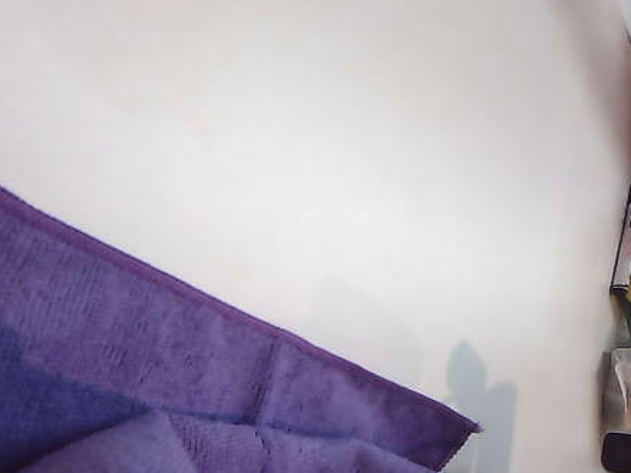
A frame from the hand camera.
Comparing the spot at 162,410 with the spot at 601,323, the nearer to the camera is the spot at 162,410.
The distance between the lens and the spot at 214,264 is 216 millimeters.
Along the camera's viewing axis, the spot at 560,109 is 520 millimeters out.
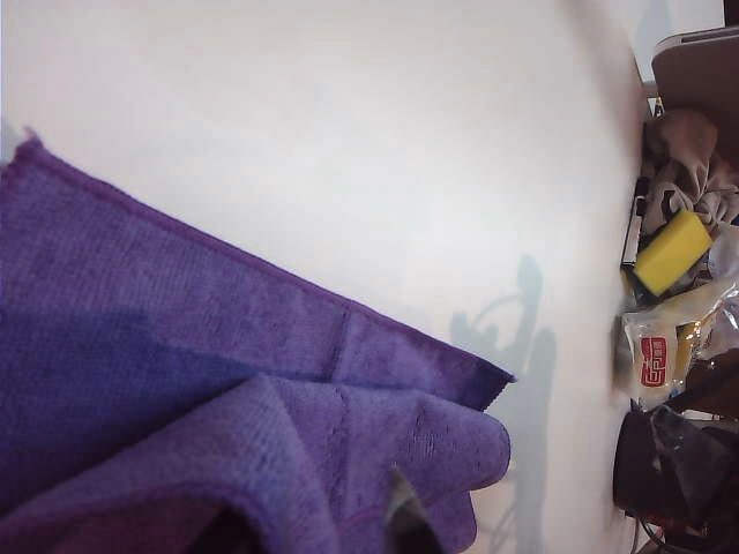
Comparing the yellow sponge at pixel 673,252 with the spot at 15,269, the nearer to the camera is the spot at 15,269.
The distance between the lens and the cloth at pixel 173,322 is 165 millimeters.
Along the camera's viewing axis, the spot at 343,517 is 234 millimeters out.
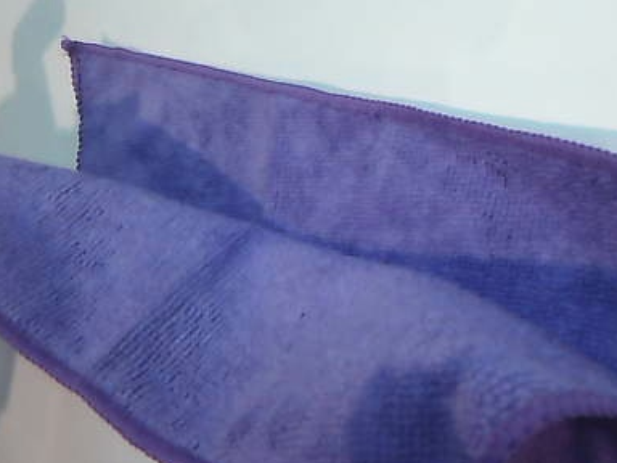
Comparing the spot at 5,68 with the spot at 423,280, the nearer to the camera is the spot at 423,280.
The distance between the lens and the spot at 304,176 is 237 millimeters.
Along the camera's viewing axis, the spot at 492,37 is 186 millimeters out.
